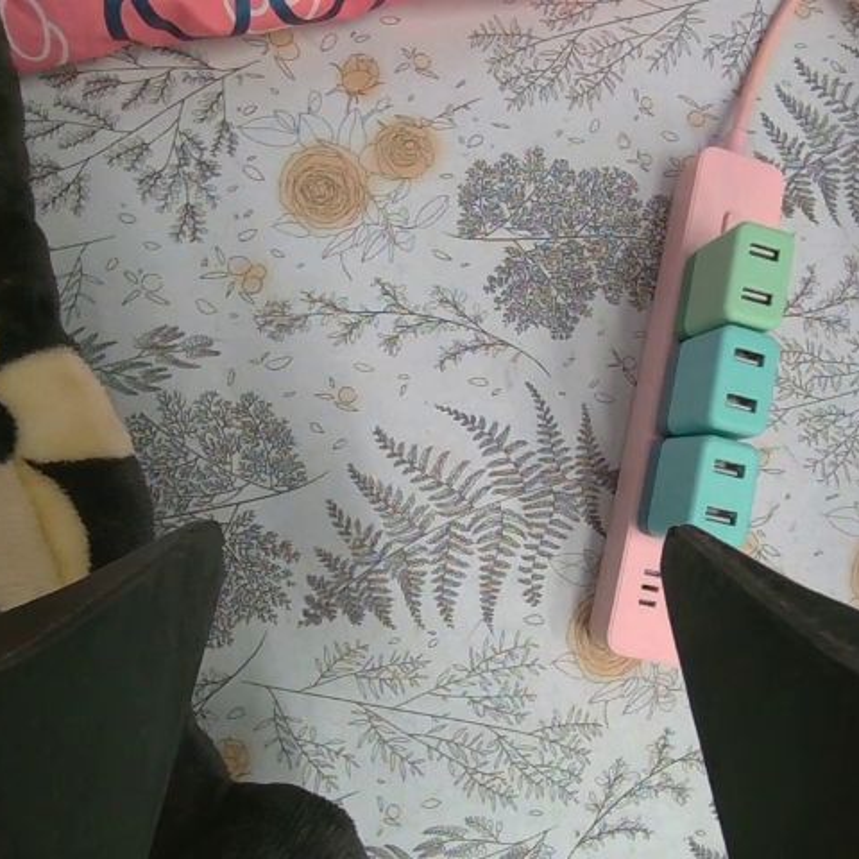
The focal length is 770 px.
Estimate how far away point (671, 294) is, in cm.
33.9
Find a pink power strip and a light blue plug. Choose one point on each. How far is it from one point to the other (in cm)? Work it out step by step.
Pink power strip: at (727, 192), depth ≈ 34.5 cm
Light blue plug: at (705, 466), depth ≈ 28.3 cm
Gap in the image plane ≈ 12.5 cm
Depth gap = 34.5 - 28.3 = 6.2 cm
Straight-line distance = √(gap in the image plane² + depth gap²) = √(12.5² + 6.2²) = 14.0 cm
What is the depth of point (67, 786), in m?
0.090
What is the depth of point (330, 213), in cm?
33.9
